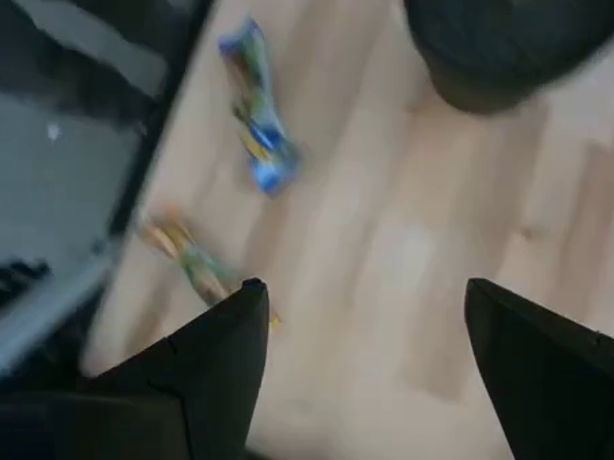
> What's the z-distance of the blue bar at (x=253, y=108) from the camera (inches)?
~12.7 in.
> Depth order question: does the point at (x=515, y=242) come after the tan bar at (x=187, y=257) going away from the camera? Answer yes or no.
No.
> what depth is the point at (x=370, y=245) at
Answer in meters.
~0.313 m.
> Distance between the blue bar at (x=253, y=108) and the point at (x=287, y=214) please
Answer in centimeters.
~8.0 cm.
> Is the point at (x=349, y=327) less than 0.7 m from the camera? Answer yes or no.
Yes.
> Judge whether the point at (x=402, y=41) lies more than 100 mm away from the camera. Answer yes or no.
Yes.
